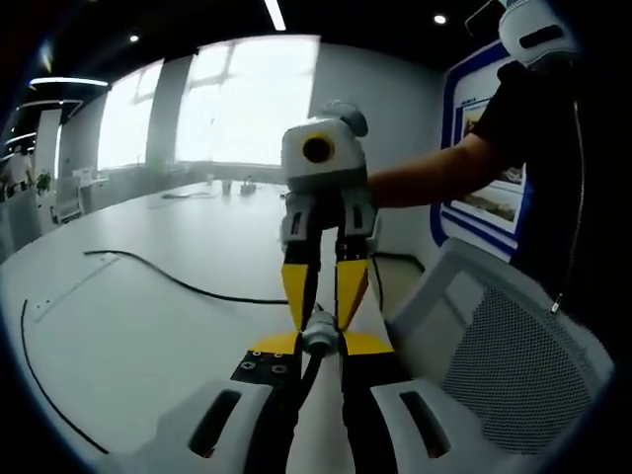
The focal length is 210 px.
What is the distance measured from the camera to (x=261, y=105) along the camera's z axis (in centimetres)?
200.4

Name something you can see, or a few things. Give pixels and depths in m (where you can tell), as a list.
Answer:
- table (168, 341): 0.188 m
- grey mesh chair (494, 337)
- gland (318, 335): 0.109 m

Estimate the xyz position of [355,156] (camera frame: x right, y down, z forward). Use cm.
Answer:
(3.1, -7.2, 17.0)

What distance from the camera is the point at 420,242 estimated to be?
2368 millimetres

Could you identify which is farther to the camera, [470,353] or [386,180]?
[386,180]

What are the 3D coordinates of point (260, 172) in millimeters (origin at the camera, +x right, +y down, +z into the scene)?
(-686, -769, 2259)

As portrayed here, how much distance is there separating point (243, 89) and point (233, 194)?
176.2cm

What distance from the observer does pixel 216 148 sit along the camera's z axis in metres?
2.193

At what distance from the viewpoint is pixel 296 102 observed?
1989 millimetres

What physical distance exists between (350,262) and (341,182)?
0.083m

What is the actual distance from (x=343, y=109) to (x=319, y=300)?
281mm

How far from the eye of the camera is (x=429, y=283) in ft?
0.880

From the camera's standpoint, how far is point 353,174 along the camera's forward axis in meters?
0.181

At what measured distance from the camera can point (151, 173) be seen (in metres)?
2.186

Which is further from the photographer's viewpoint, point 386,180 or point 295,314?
point 386,180

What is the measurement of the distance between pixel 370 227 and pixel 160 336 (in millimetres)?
282

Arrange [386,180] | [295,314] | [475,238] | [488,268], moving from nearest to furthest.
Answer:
[295,314], [488,268], [386,180], [475,238]

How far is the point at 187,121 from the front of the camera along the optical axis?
205.3cm
